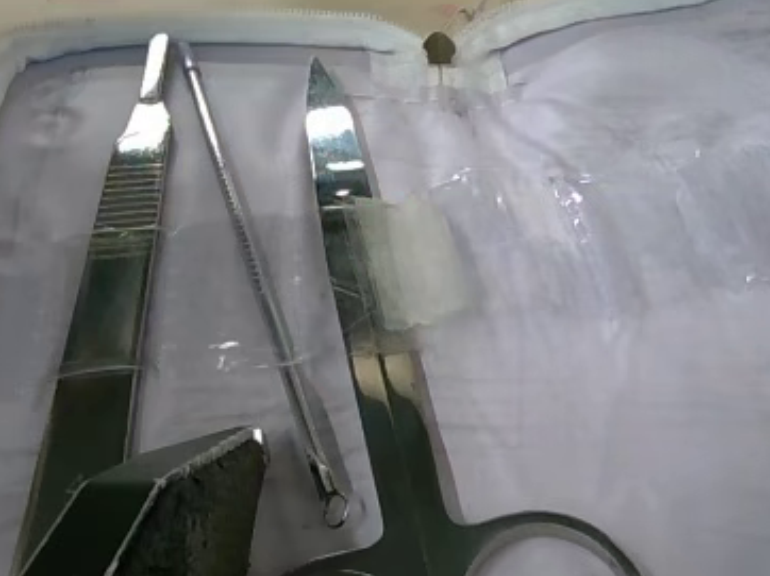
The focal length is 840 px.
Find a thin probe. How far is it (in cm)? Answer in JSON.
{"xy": [264, 294], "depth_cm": 12.0}
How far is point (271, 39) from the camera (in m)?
0.16
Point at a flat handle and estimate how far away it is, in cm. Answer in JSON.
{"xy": [109, 317], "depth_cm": 11.6}
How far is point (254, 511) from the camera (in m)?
0.10
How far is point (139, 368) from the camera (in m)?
0.11
